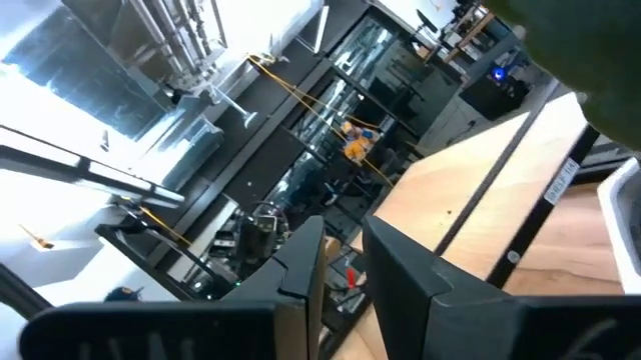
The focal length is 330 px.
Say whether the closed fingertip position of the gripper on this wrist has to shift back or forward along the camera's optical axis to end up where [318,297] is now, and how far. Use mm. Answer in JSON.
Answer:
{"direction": "back", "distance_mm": 28}

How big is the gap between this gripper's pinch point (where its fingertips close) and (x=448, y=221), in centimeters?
20.8

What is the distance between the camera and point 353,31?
4.240 meters

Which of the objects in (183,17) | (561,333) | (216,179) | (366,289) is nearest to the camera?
(561,333)

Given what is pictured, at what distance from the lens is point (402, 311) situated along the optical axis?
7.3cm

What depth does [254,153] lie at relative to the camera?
407.8 centimetres

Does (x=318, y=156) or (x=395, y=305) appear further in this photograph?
(x=318, y=156)

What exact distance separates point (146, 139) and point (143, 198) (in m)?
0.637

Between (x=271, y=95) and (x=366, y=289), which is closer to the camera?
(x=366, y=289)

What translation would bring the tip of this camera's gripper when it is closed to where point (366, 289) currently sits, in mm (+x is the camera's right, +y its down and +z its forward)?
(95, 231, 626)

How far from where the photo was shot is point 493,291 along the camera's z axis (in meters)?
0.061

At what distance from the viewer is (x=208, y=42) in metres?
3.293

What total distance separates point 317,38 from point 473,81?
196.5 centimetres

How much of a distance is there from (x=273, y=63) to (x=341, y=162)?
1529 mm

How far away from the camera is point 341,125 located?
13.776ft

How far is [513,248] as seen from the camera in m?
0.207

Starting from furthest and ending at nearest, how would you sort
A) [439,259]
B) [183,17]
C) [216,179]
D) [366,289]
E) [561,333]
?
[216,179]
[183,17]
[366,289]
[439,259]
[561,333]

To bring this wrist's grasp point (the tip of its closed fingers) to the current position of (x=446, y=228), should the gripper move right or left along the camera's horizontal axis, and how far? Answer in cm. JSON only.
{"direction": "right", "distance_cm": 9.9}

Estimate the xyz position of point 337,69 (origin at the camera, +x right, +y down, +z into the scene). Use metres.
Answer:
(0.228, -1.405, 4.197)

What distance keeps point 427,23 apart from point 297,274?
4.440m

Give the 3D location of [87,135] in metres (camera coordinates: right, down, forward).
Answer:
(-2.052, -0.384, 2.868)

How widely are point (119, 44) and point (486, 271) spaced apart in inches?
123.95

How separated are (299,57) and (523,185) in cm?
426.9

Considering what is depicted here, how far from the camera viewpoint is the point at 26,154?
227.1 cm

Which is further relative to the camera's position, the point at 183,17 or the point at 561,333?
the point at 183,17

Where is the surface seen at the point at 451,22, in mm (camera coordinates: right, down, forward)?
(1484, -1761, 3650)

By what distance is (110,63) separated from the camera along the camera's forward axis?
103.69 inches
